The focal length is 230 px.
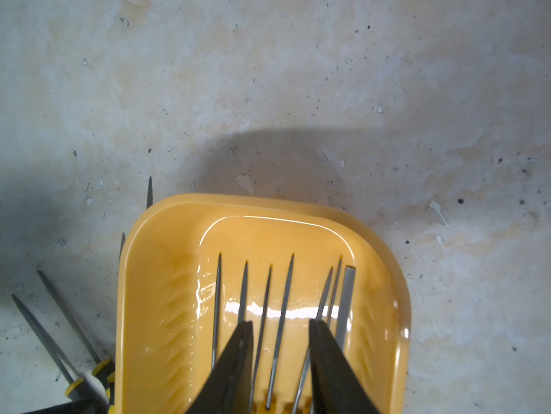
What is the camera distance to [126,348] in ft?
0.48

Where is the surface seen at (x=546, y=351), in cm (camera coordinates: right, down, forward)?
(18.3, 9.1, 15.9)

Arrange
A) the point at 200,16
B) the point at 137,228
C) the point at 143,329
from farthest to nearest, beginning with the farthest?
the point at 200,16 → the point at 143,329 → the point at 137,228

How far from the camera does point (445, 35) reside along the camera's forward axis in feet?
0.52

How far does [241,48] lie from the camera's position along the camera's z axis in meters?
0.19

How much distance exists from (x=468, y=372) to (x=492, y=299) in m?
0.05

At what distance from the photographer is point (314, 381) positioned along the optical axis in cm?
7.0

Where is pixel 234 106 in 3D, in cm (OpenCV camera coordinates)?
(-3.4, -7.8, 19.0)

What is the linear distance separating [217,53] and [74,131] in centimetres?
16.1

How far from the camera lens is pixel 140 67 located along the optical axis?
8.08 inches

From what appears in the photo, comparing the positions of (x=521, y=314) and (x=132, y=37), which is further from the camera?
(x=132, y=37)

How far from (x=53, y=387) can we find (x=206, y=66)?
350mm

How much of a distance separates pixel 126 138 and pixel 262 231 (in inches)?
6.00

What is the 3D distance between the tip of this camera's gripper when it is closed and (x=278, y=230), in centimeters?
9.6

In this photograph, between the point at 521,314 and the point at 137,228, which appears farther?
the point at 521,314

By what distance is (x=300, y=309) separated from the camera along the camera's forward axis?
188mm

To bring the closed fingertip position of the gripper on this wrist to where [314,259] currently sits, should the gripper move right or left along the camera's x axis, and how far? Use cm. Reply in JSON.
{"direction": "right", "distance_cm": 3.1}

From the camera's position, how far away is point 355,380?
61 mm

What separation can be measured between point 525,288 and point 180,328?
9.97 inches

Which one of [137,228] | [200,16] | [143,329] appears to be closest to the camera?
[137,228]

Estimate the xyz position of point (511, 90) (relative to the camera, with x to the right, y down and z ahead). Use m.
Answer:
(0.156, -0.072, 0.152)

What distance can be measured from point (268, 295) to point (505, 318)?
0.17 meters

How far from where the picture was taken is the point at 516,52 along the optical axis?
150 mm

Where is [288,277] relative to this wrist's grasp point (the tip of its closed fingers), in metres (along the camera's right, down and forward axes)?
(0.011, 0.004, 0.090)

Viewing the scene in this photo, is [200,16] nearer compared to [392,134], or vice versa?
[392,134]

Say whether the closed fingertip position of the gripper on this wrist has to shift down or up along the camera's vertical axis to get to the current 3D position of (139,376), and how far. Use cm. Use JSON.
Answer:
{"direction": "down", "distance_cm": 5.7}

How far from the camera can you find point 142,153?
21.1 centimetres
